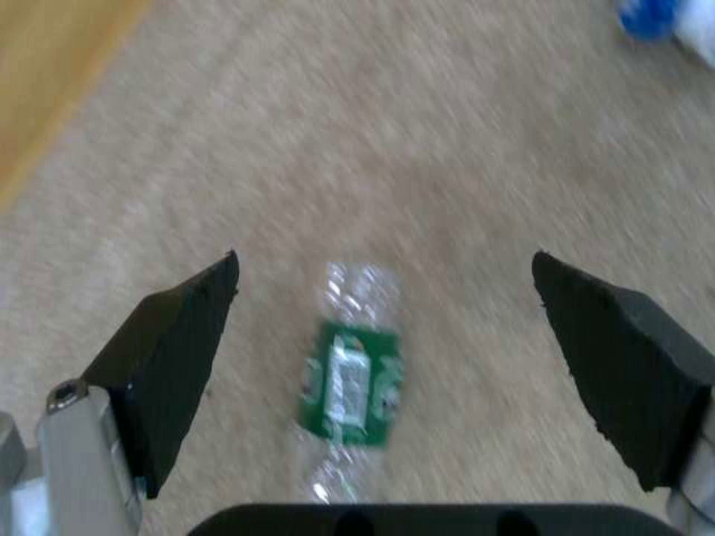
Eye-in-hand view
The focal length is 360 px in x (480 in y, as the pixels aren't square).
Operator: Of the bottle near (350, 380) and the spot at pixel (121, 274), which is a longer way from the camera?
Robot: The spot at pixel (121, 274), it's more distant.
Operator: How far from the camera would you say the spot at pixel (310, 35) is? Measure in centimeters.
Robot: The camera is 31.2 centimeters from the spot at pixel (310, 35).
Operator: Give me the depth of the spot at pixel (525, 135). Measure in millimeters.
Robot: Its depth is about 239 millimeters.
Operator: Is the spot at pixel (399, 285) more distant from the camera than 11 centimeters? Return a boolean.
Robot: true
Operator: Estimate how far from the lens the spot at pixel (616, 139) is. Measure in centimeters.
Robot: The spot at pixel (616, 139) sits about 22.0 centimeters away.
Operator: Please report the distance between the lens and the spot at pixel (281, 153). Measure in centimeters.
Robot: About 30.0 centimeters from the camera.
